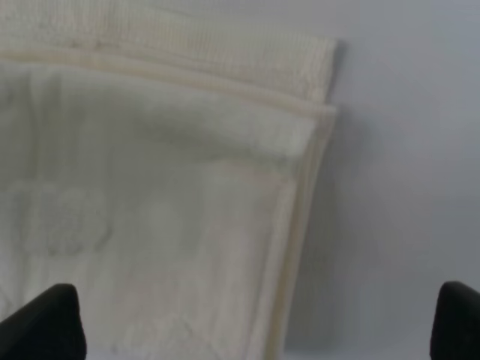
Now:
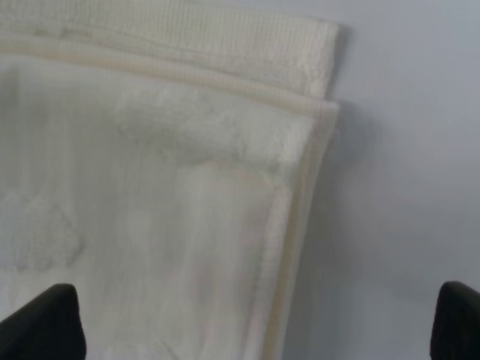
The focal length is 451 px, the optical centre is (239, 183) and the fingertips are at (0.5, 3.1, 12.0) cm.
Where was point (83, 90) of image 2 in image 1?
[115, 94]
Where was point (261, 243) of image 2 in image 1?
[269, 228]
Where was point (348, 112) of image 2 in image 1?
[345, 114]
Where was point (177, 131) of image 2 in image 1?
[198, 130]
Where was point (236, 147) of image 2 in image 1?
[248, 144]
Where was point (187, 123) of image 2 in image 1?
[206, 123]
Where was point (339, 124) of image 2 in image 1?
[337, 125]
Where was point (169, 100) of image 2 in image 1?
[191, 104]
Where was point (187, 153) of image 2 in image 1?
[205, 150]
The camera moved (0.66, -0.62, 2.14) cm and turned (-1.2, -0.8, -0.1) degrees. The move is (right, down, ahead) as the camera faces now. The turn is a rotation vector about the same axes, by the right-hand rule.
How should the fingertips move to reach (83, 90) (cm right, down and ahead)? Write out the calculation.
Match in image 1: (115, 94)
Lens distortion: small
Without the rotation = (115, 94) rotated by (1.2, 0.8, 0.1) degrees = (121, 84)
Parallax in x = 121 - 83 = 38 px
Pixels from centre = 121 - 239 = -118 px
Depth = (focal length · move right - pixels from centre · move ahead) / parallax = (451 · 0.66 - (-118) · 2.14) / 38 = (297.66 - (-252.52)) / 38 = 550.18 / 38 = 14.5 cm
Right of the camera = (x - centre x) · depth / focal length = (83 - 239) · 14.5 / 451 = -5.0 cm
Down from the camera = (y - centre y) · depth / focal length = (90 - 183) · 14.5 / 451 = -3.0 cm
From the fingertips = (right, down, depth) - fingertips = (-5.0, -3.0, 14.5) - (0.5, 3.1, 12.0) = (-5.5, -6.1, 2.5) cm
If I closed now, would that point be between the fingertips? no
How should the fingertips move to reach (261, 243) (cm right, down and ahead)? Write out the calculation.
Match in image 1: (269, 228)
Lens distortion: small
Without the rotation = (269, 228) rotated by (1.2, 0.8, 0.1) degrees = (275, 219)
Parallax in y = 219 - 243 = -24 px
Pixels from centre = 219 - 183 = 36 px
Depth = (focal length · move down - pixels from centre · move ahead) / parallax = (451 · (-0.62) - 36 · 2.14) / (-24) = (-279.62 - 77.04) / (-24) = -356.66 / (-24) = 14.9 cm
Right of the camera = (x - centre x) · depth / focal length = (261 - 239) · 14.9 / 451 = 0.7 cm
Down from the camera = (y - centre y) · depth / focal length = (243 - 183) · 14.9 / 451 = 2.0 cm
From the fingertips = (right, down, depth) - fingertips = (0.7, 2.0, 14.9) - (0.5, 3.1, 12.0) = (0.2, -1.1, 2.9) cm
If I closed now, would that point be between the fingertips? no
